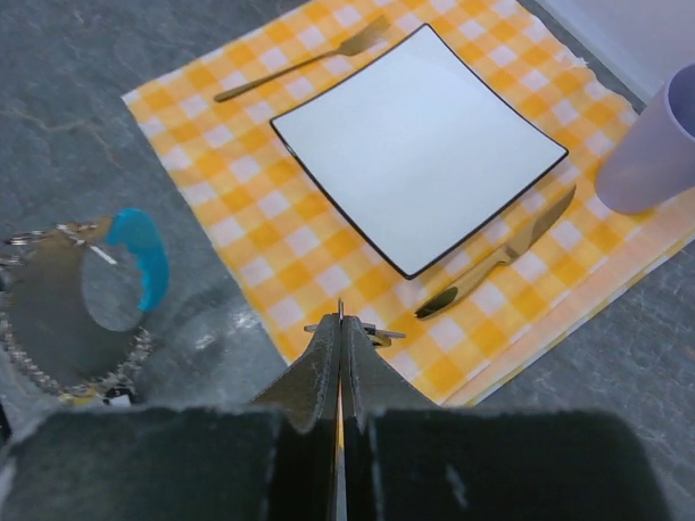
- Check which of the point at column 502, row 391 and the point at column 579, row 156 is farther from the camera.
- the point at column 579, row 156
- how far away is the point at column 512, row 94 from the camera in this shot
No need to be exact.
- ~19 inches
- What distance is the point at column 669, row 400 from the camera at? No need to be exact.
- ~15 inches
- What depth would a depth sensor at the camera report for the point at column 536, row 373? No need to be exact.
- ~15 inches
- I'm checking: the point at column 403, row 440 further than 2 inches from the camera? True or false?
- false
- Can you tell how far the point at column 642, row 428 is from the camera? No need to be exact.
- ~15 inches
